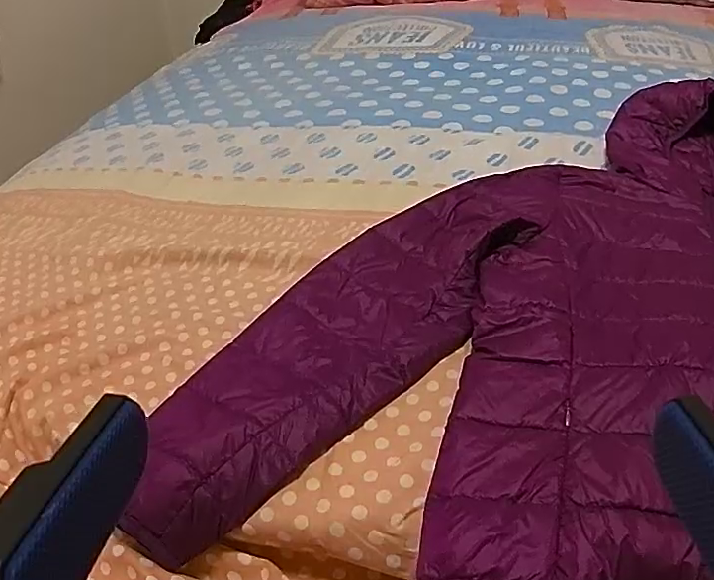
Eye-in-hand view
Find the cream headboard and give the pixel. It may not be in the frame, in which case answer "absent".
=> absent
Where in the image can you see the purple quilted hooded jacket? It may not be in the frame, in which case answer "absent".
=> (689, 353)
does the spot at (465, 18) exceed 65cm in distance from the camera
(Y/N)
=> Y
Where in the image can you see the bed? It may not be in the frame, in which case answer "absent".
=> (96, 294)
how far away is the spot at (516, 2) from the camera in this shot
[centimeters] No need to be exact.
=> 145cm
